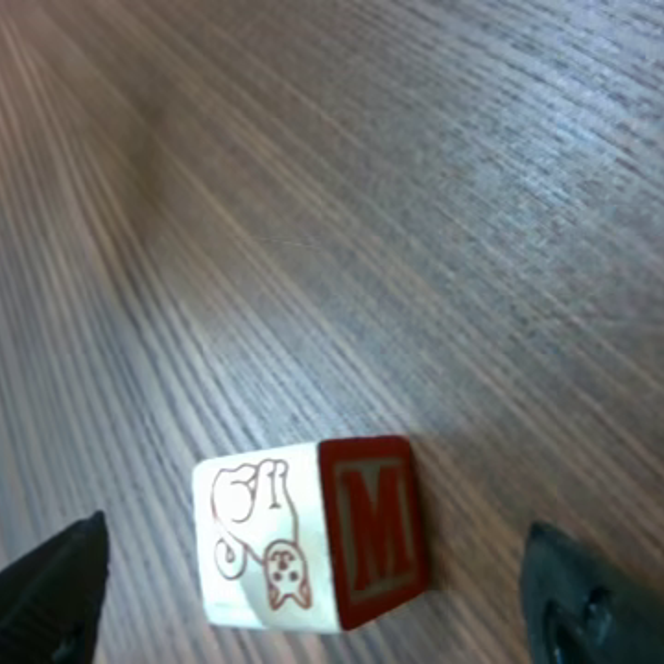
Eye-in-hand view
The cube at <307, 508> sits 7 millimeters from the gripper's fingertips.
